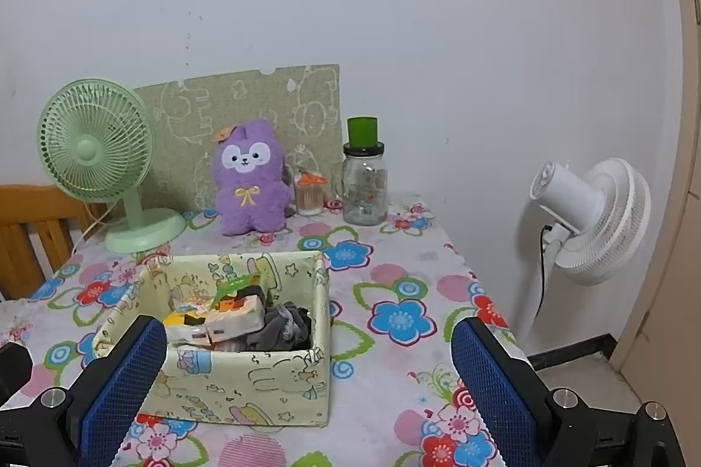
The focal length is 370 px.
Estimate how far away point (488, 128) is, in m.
0.717
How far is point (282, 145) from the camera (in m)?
0.738
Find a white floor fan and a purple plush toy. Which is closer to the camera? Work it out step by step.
White floor fan: at (592, 215), depth ≈ 58.0 cm
Purple plush toy: at (252, 182), depth ≈ 64.0 cm
Compare the depths: 58.0 < 64.0
Closer to the camera: white floor fan
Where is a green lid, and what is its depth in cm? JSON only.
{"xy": [363, 132], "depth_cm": 59.3}
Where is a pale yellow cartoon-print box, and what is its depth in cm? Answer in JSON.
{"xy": [252, 391], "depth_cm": 26.0}
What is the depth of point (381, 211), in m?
0.643
